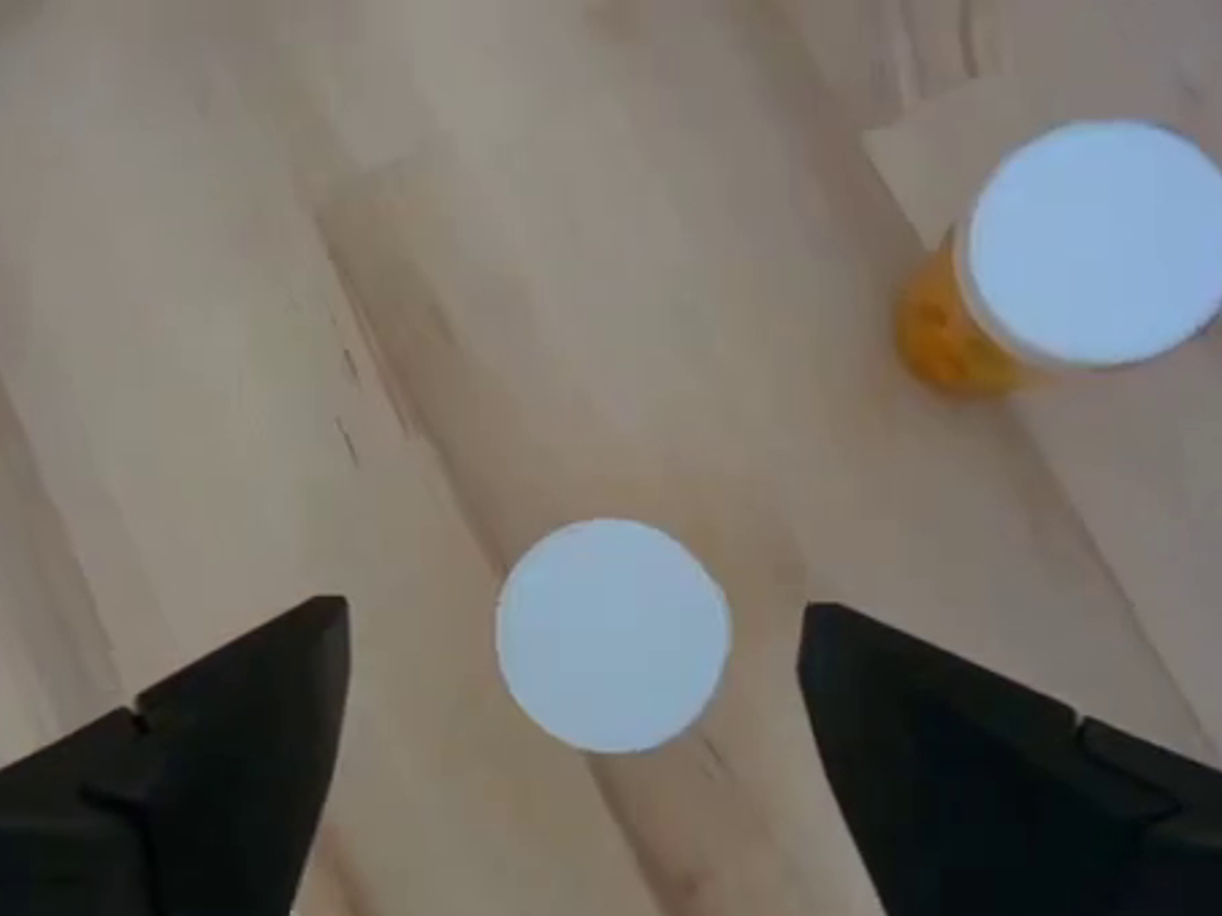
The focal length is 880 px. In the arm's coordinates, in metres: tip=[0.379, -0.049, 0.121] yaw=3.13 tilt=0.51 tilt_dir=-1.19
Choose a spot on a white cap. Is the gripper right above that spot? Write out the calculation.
White cap: pixel (611, 613)
Spot straight below the gripper: (636, 631)
Error right in the picture ≈ -0.005 m
Error up in the picture ≈ 0.003 m
Picture right, in the arm's axes = (cos(yaw), sin(yaw)) = (cos(3.13), sin(3.13)) = (-1.000, 0.012)
Picture up, in the arm's axes = (-sin(yaw), cos(yaw)) = (-0.012, -1.000)
Move = error right × picture right + error up × picture up = -0.005 × (-1.000, 0.012) + 0.003 × (-0.012, -1.000) = (0.005, -0.003) m
Goal = tip + move = (0.379, -0.049) + (0.005, -0.003) = (0.384, -0.052) m
Distance to move = √(0.005² + (-0.003)²) = 0.006 m
Lined up (within 0.02 m)? 0.006 < 0.02, so yes
